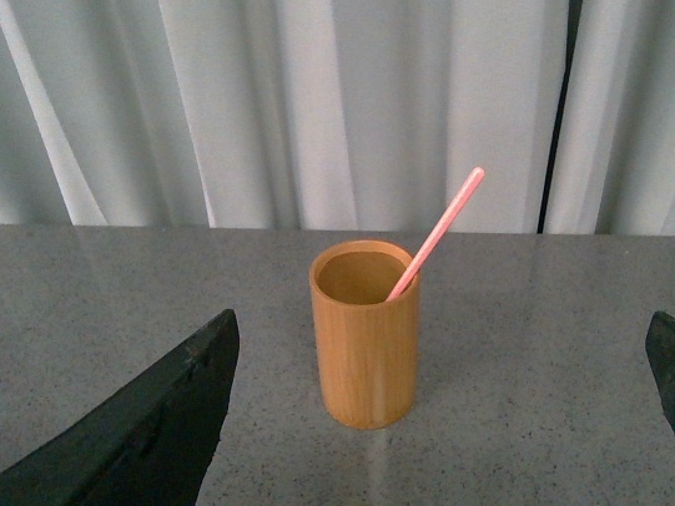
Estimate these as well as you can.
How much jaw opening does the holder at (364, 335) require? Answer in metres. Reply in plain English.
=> The real-world width of the holder at (364, 335) is close to 0.074 m.
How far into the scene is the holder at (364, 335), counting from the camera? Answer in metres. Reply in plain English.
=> The holder at (364, 335) appears at a camera distance of 0.336 m.
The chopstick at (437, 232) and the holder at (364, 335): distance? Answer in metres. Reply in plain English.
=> The Euclidean distance from the chopstick at (437, 232) to the holder at (364, 335) measures 0.085 m.
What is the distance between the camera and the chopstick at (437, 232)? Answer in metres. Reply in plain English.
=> The depth at the chopstick at (437, 232) is 0.335 m.
